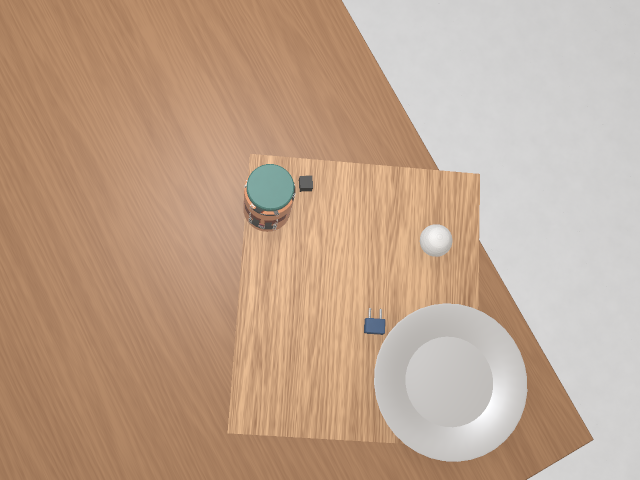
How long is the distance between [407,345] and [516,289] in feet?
3.267

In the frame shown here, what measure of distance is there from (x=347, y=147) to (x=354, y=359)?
382 mm

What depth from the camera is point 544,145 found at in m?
2.479

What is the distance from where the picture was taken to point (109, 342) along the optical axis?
1.423 metres

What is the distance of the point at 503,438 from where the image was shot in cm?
143.4

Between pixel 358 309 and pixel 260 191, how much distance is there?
281mm

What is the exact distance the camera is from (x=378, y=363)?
1.441 m

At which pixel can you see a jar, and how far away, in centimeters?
[268, 197], 135.5 centimeters

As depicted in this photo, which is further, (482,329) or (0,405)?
(482,329)

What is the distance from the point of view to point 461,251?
151.7cm

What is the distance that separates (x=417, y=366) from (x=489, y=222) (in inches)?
40.72

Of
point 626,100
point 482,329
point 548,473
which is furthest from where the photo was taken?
point 626,100

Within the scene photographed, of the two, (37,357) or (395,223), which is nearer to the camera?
(37,357)

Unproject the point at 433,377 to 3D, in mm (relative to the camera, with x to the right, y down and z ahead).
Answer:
(194, 235, 1458)

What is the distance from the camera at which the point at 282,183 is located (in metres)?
1.362

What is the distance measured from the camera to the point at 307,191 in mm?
1513

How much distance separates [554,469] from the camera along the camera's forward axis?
2.271 meters

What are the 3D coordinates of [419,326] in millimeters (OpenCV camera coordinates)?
(171, 149, 1467)

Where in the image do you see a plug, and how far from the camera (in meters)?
[374,324], 1.453 meters
